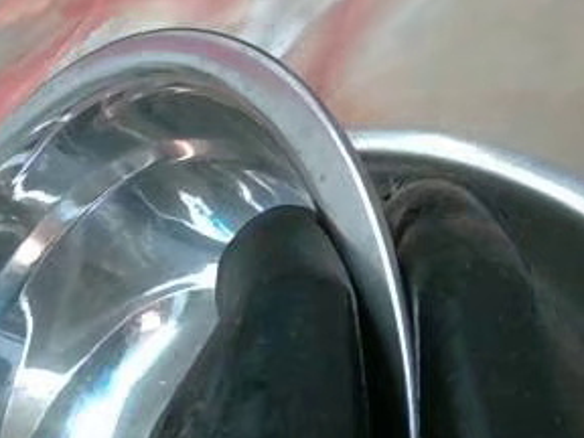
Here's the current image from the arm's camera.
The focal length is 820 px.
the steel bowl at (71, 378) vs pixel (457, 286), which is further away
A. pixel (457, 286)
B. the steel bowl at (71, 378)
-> B
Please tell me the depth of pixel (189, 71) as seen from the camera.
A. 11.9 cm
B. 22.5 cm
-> A
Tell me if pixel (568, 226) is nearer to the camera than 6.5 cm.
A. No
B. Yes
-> A
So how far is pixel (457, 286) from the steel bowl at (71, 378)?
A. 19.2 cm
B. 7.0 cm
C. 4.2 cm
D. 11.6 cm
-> D
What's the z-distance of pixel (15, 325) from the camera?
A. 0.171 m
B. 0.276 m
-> A
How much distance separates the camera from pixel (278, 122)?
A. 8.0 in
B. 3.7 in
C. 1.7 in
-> B
